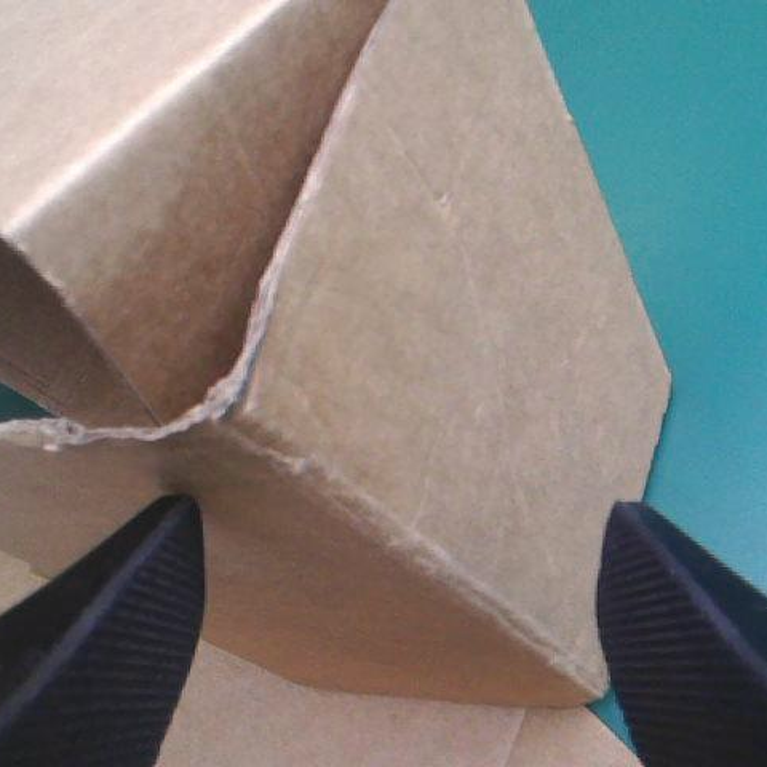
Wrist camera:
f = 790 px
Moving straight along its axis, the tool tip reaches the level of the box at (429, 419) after 21mm.
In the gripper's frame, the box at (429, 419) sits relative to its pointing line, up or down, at 13mm up.
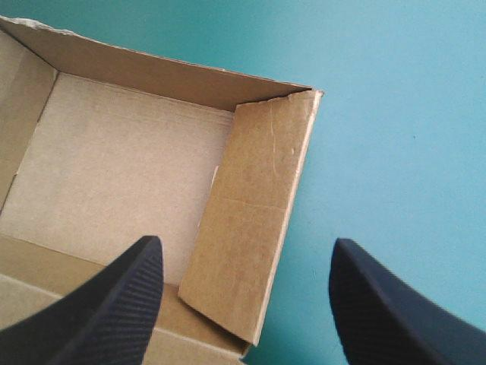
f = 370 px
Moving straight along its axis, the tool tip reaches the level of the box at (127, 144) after 259mm.
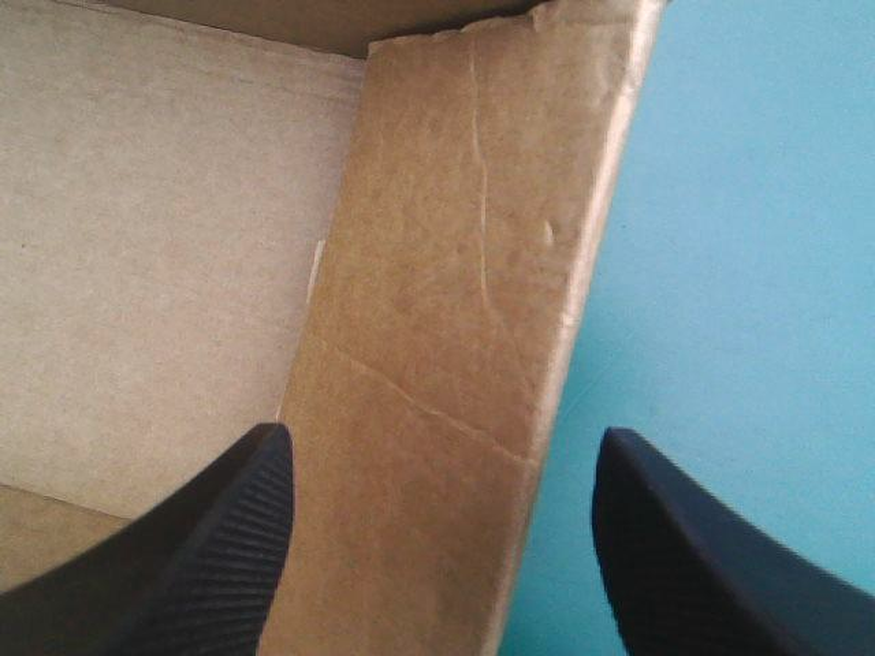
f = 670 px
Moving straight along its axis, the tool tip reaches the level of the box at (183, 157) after 134mm.
